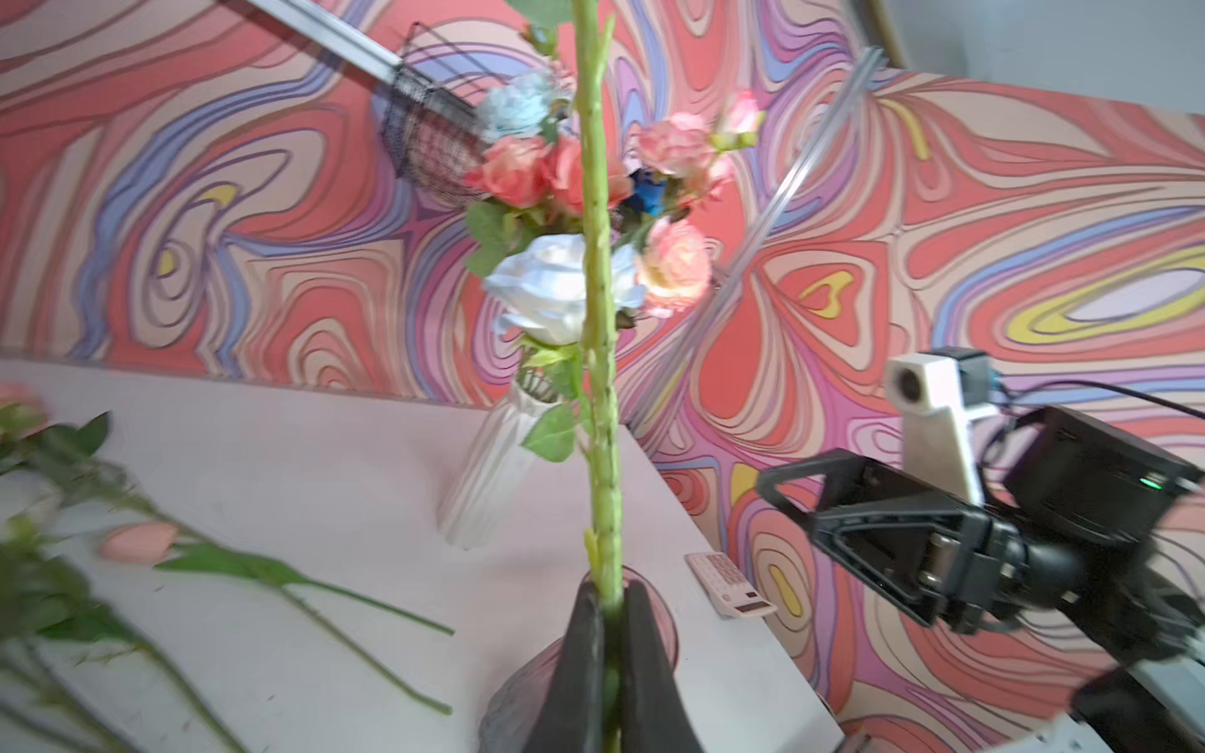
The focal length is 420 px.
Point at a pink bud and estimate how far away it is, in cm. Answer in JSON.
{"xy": [140, 542], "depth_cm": 37.7}
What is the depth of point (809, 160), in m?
0.93
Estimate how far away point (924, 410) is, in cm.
25.3
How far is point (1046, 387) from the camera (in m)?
0.62
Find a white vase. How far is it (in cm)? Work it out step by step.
Position in the image: (496, 466)
Opposite edges: (468, 453), (521, 481)
Apparent span = sqrt((521 - 468)^2 + (481 - 453)^2) = 60 px
True span ≈ 7.6 cm
Distance = focal length * true span / apparent span = 420 * 7.6 / 60 = 53.2 cm
